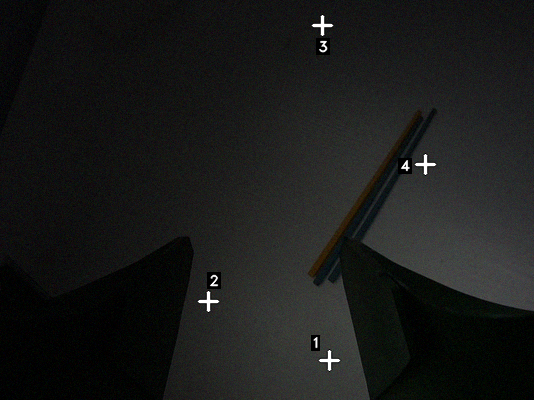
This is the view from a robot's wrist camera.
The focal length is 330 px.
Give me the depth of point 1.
310 mm

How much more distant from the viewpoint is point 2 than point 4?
75 mm

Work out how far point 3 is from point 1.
343 mm

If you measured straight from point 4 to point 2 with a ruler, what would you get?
265 mm

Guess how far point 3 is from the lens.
351 mm

